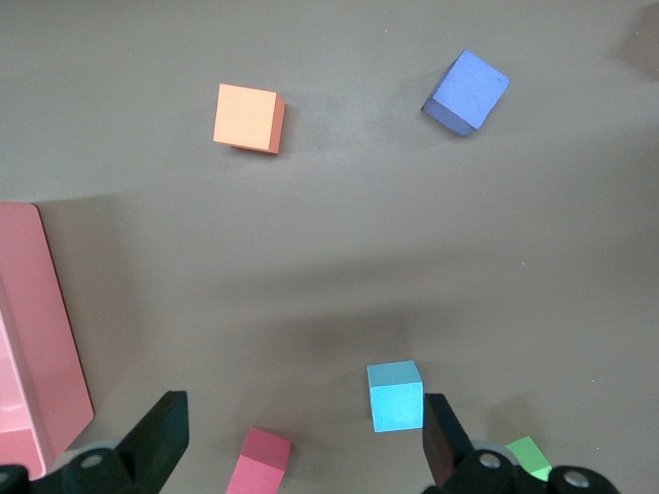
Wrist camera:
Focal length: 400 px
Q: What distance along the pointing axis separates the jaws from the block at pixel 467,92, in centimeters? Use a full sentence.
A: The along-axis distance from the fingertips to the block at pixel 467,92 works out to 26.5 cm.
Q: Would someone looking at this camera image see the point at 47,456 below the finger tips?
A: Yes.
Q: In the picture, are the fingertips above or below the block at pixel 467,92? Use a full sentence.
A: In the picture, the fingertips are below the block at pixel 467,92.
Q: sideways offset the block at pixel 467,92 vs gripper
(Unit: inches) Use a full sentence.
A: To line the gripper up with the block at pixel 467,92, it needs to move 5.9 in to the right.
